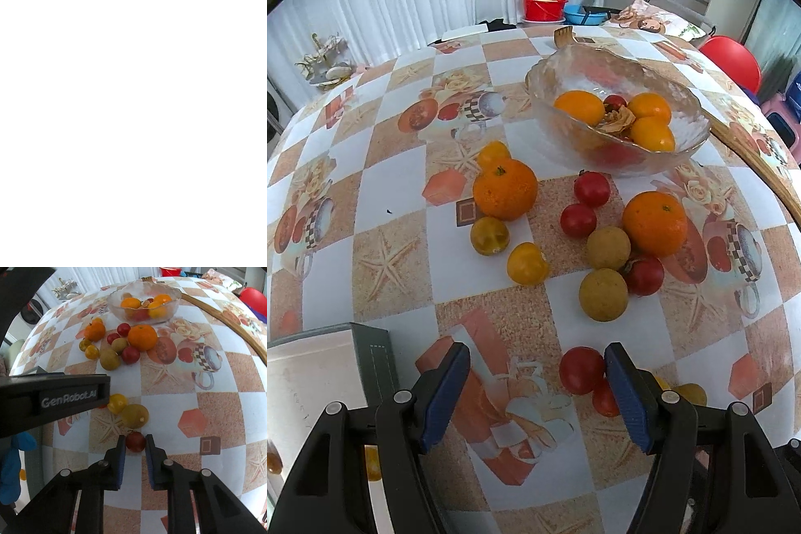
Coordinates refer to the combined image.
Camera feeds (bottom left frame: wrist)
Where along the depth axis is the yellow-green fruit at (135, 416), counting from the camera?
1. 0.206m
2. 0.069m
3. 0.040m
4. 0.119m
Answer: 4.
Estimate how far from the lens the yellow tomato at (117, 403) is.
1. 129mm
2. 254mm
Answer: 1.
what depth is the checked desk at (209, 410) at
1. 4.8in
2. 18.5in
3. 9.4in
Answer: 1.
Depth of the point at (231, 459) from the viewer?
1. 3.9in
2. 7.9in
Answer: 1.
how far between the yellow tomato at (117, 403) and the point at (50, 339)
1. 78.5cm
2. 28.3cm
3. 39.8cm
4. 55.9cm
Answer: 2.
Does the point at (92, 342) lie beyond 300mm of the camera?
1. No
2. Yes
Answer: 1.
